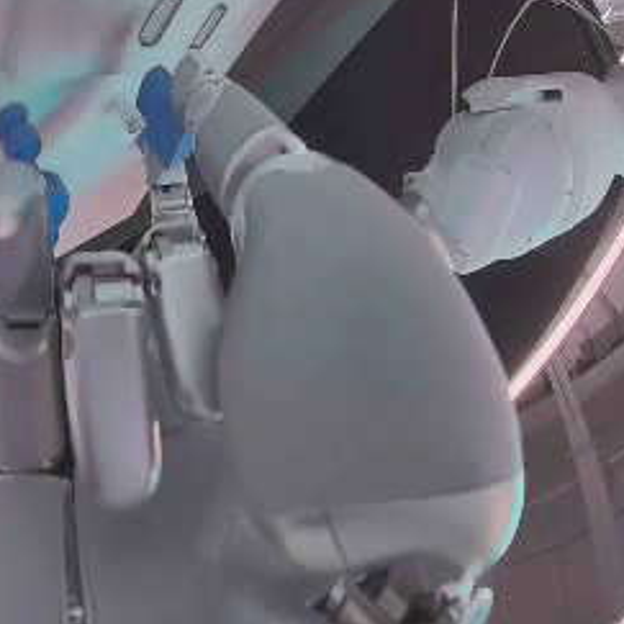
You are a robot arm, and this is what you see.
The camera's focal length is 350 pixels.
Prompt: Which is the far one, pixel (68,32) or pixel (127,211)? Answer in a sentence.
Response: Of the two, pixel (68,32) and pixel (127,211), the farther is pixel (127,211).

Prompt: So how far is pixel (62,160) from pixel (57,78)? Give it in centimeters. Answer in a sentence.
Response: A straight line from pixel (62,160) to pixel (57,78) would be 6.4 cm long.

Prompt: How far into the scene is pixel (88,186), counting from the camera? Give it in centimeters. Answer in a sentence.
Response: By my estimate, pixel (88,186) is 17.8 cm from the camera.

Prompt: From the camera's point of view, which is nearer: pixel (57,78) or pixel (50,173)? Answer in a sentence.
Response: Between pixel (57,78) and pixel (50,173), the one closer to the camera is pixel (57,78).

